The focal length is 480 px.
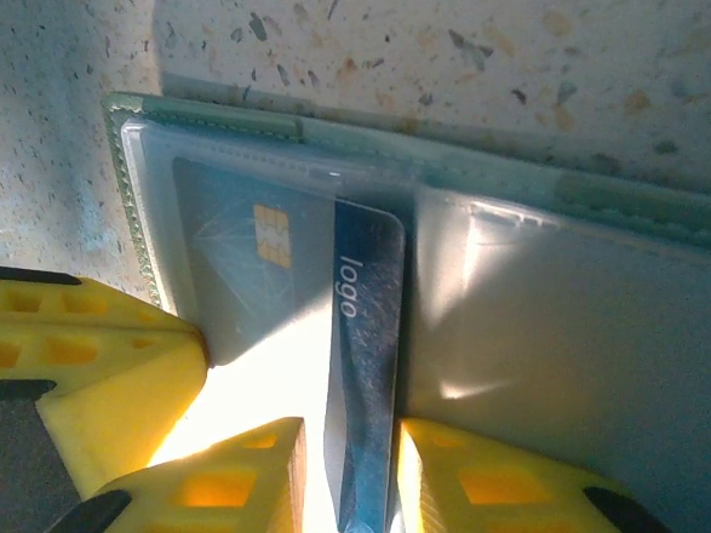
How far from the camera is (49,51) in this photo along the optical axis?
0.435 ft

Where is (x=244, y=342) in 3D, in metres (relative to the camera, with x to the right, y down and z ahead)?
(-0.026, 0.017, 0.108)

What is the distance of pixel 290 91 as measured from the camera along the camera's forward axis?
83mm

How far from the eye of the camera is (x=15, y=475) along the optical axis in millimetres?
85

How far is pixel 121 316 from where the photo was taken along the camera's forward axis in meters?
0.111

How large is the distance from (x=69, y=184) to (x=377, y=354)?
13.3cm

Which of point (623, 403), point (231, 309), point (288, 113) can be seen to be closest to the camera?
point (623, 403)

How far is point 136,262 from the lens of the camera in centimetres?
14.7

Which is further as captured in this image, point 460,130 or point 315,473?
point 315,473

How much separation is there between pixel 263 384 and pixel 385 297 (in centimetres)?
4.8

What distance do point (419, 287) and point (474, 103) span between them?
0.092 feet

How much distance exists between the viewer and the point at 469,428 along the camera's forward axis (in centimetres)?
8.1

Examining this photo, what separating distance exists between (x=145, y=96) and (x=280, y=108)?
45 millimetres

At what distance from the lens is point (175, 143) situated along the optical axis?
9.7 cm

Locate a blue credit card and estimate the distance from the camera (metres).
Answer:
[367, 368], 0.086 metres

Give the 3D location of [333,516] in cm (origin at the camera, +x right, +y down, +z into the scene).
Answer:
(-0.5, 6.1, 11.4)

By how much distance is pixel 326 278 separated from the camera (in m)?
0.085

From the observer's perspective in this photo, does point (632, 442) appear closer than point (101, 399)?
Yes
